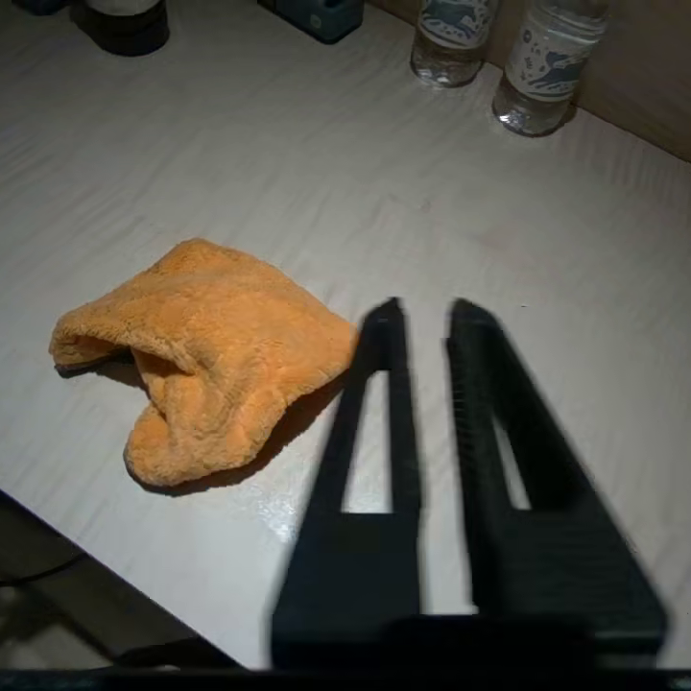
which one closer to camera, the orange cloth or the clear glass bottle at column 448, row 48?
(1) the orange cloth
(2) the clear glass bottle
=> 1
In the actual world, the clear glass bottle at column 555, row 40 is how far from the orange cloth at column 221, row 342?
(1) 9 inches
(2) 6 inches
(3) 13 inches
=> 3
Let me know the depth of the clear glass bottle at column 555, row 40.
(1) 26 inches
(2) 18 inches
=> 2
